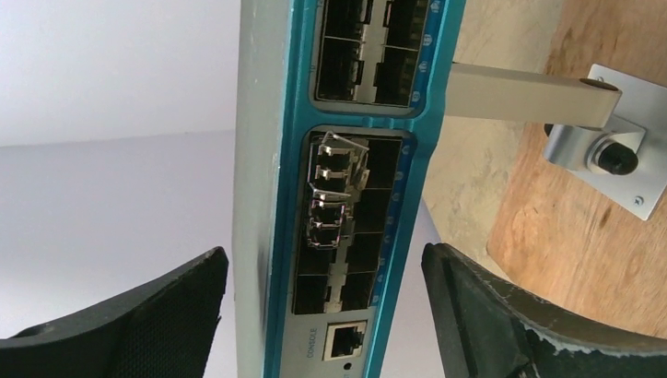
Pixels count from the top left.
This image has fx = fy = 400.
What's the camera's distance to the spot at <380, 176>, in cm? 10.6 cm
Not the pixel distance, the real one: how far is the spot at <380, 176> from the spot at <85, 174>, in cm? 68.3 cm
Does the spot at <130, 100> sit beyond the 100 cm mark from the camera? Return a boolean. false
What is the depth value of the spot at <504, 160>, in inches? 18.8 in
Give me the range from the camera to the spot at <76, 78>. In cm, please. 58.6 cm
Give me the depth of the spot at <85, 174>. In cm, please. 65.2 cm
